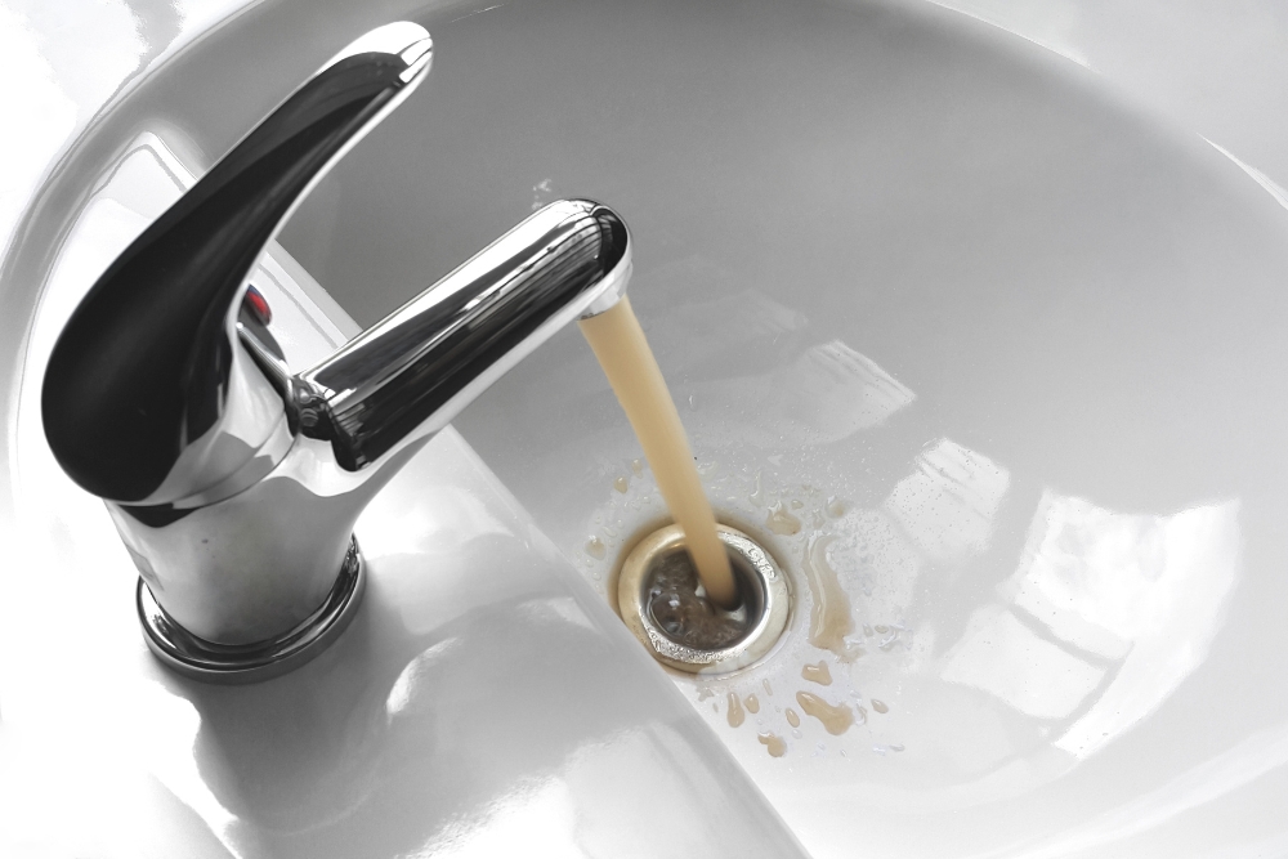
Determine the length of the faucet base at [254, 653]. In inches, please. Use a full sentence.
The longest measurement of the faucet base at [254, 653] is around 2.0 in.
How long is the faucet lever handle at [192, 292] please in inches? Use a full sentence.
The length of the faucet lever handle at [192, 292] is about 4.4 in.
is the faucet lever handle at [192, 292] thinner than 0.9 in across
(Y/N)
N
